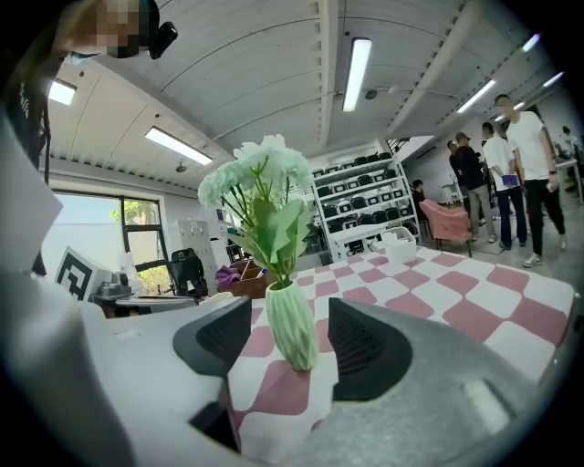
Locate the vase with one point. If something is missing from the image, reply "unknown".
column 292, row 326
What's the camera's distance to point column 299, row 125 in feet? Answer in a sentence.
The depth is 7.6 feet.
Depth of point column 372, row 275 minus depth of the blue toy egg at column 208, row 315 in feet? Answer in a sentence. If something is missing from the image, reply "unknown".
unknown
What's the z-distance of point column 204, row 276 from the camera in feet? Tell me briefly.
9.1 feet.
